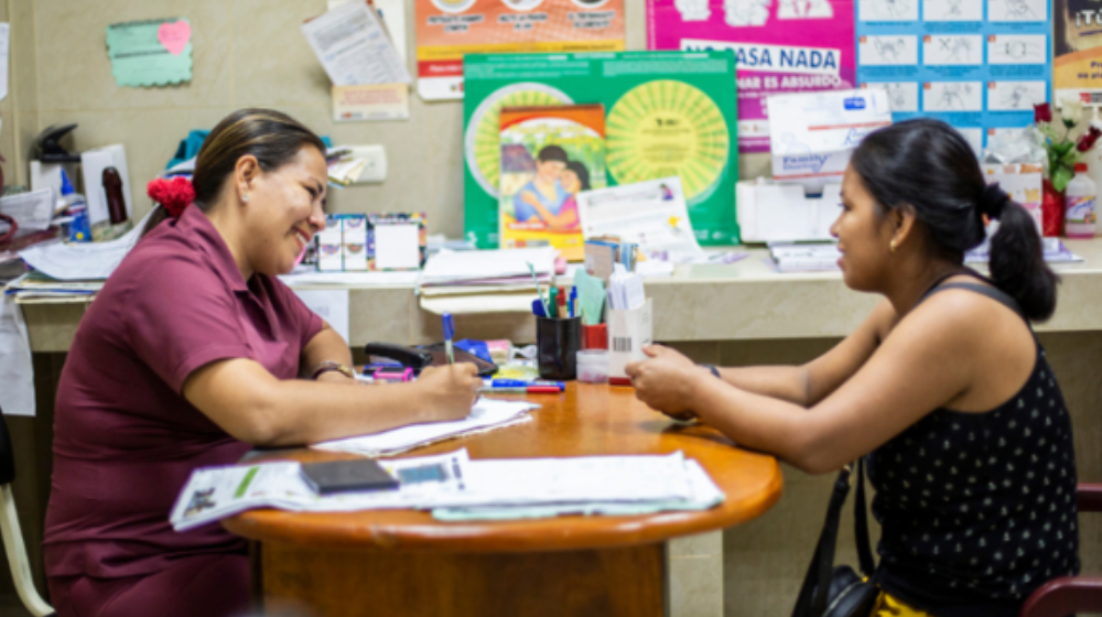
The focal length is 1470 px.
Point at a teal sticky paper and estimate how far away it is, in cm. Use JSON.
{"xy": [149, 52], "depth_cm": 289.9}
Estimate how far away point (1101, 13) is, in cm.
288.7
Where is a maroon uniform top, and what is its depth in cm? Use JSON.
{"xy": [147, 402], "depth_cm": 185.3}
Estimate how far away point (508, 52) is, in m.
2.894
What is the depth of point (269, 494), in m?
1.573
